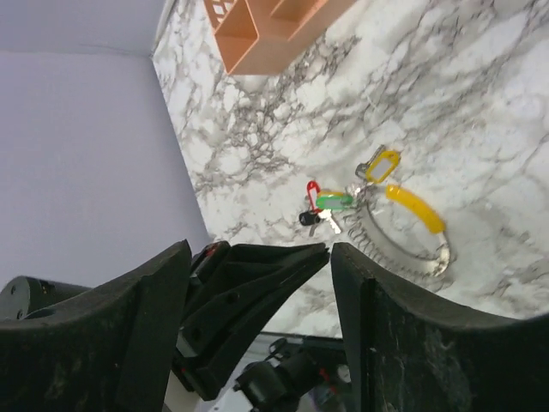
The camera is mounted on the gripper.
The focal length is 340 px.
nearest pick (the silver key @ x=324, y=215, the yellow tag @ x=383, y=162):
yellow tag
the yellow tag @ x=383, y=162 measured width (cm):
2.7
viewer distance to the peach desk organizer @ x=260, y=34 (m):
0.396
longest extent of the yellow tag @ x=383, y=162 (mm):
49
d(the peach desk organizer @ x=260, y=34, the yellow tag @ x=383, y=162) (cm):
21.1
